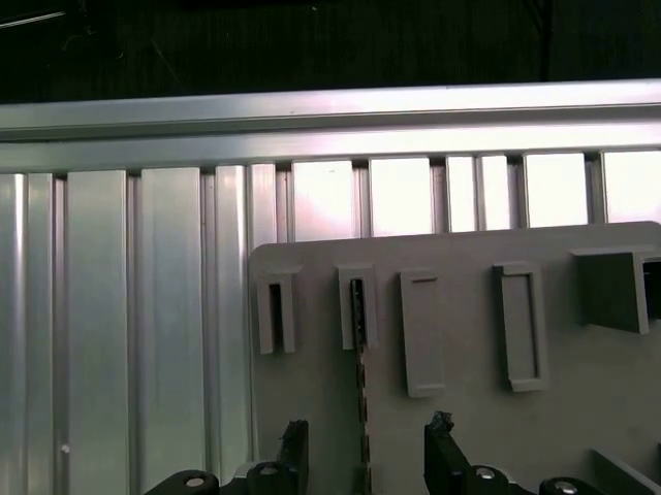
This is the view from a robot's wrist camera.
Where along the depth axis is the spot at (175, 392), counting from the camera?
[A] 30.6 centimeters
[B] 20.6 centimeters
[B] 20.6 centimeters
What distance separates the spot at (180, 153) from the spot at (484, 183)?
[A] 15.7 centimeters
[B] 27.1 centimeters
[A] 15.7 centimeters
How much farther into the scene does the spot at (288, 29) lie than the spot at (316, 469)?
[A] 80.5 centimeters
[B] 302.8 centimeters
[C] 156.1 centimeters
[A] 80.5 centimeters
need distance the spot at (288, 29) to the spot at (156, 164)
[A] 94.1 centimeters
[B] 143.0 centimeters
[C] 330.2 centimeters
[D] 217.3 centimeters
[A] 94.1 centimeters
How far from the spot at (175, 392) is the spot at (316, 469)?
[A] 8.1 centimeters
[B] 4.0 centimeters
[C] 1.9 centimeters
[A] 8.1 centimeters
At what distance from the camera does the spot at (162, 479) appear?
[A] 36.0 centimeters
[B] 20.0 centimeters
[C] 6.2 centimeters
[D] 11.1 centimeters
[B] 20.0 centimeters
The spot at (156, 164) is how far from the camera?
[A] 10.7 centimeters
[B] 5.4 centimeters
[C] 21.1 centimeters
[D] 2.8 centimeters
[C] 21.1 centimeters
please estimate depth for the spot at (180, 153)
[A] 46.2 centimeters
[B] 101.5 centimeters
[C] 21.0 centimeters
[C] 21.0 centimeters
